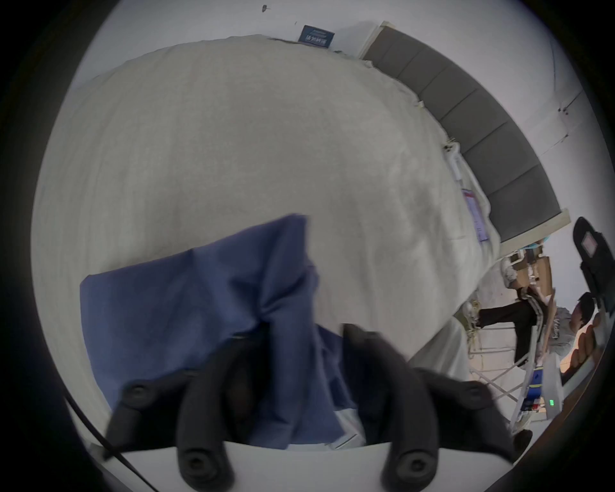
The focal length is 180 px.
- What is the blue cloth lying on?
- The bed with a pale sheet.
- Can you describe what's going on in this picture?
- A gripper with dark fingers is at a piece of blue cloth on a bed with a pale sheet, while a person is visible in the background off to the right.
- which is deeper the spot at x=243, y=186 or the shirt at x=186, y=299
- the spot at x=243, y=186
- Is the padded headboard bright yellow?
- No, it's grey.
- What depth would a depth sensor at the camera report for the spot at x=377, y=253? Spell it out.
- twenty-one centimetres
- What distance is there between the shirt at x=186, y=299 and the spot at x=261, y=134? Spell it out.
- twenty-one centimetres
- what is the distance from camera to the spot at x=422, y=118 minus the distance to the spot at x=194, y=208
Spell it out.
- twenty-nine centimetres
